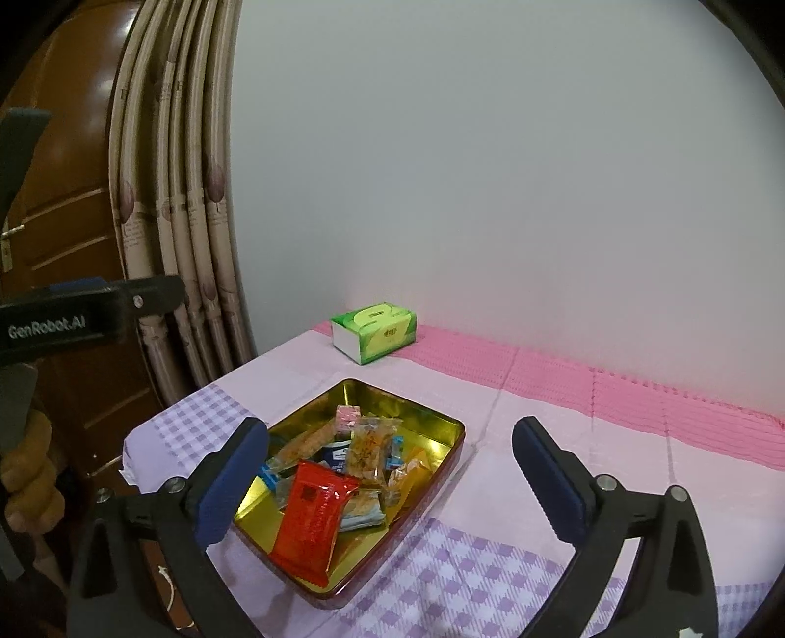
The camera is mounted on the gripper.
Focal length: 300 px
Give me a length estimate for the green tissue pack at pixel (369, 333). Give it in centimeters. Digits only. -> 16.0
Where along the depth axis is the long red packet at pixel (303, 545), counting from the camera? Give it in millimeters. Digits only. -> 205
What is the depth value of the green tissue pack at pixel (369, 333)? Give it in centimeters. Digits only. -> 50.5
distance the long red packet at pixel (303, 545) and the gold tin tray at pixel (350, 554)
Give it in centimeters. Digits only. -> 4.5
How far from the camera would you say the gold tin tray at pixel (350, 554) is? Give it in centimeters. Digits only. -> 22.1
